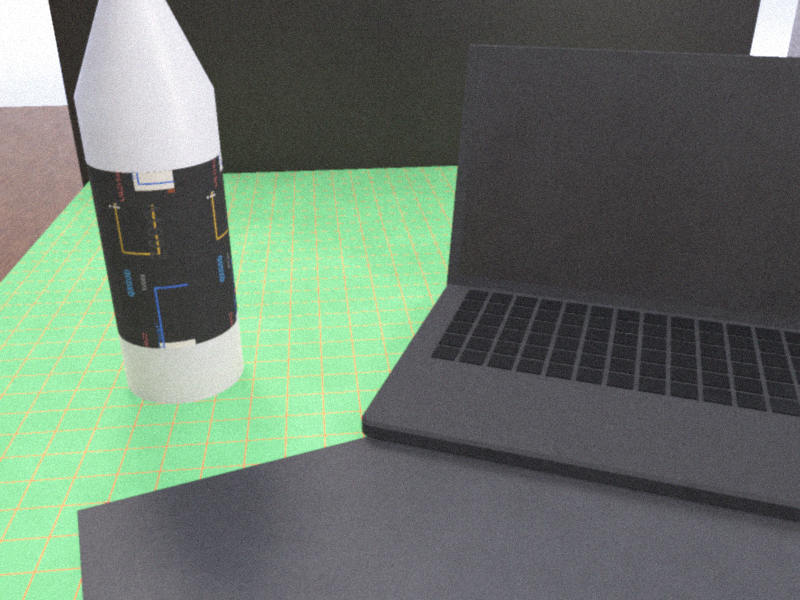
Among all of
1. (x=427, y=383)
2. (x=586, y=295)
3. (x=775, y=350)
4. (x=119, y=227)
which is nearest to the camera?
(x=119, y=227)

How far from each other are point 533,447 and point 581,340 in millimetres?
132

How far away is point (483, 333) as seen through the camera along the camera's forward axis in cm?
53.1

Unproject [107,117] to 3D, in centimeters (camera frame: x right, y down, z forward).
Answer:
(-15.5, -9.7, 39.9)

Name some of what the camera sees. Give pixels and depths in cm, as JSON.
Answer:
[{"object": "laptop", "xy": [619, 277], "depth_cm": 56.7}]

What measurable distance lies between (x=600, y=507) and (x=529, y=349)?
143mm

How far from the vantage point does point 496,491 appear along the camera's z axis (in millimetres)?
399

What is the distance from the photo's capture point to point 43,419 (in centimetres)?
46.1

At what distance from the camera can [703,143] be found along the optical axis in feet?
1.756

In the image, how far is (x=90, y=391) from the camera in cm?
48.9

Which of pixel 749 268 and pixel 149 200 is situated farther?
pixel 749 268

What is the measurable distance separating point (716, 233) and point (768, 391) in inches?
5.16

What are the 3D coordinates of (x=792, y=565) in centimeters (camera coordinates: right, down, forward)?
(18.3, 12.4, 35.2)

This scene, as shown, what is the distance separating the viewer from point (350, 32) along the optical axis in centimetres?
88.1

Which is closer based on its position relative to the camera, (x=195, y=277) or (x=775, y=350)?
(x=195, y=277)

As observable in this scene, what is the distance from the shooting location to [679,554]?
359 millimetres

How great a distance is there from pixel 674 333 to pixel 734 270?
0.219 feet

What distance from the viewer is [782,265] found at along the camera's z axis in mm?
533
